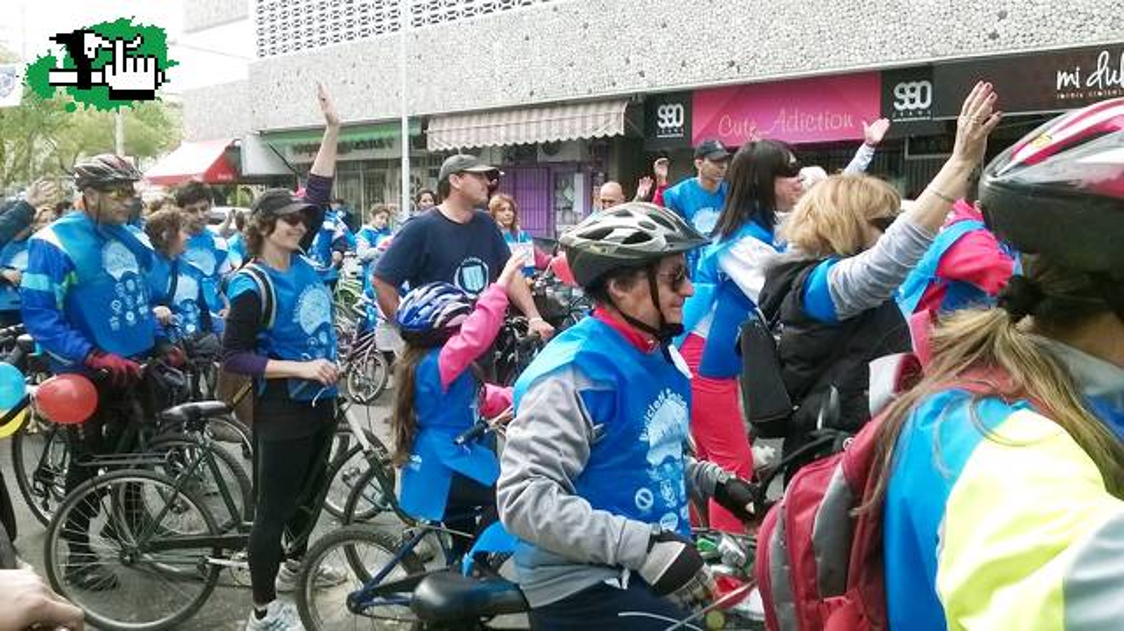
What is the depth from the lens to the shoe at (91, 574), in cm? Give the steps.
Edges: (64, 575), (116, 575)
True size across the line of sight ≈ 25.2 cm
Size in the image = 116 − 64 = 52 px
Focal length ≈ 970 px
Distance from the camera = focal length × true size / size in the image = 970 × 25.2 / 52 = 470.1 cm
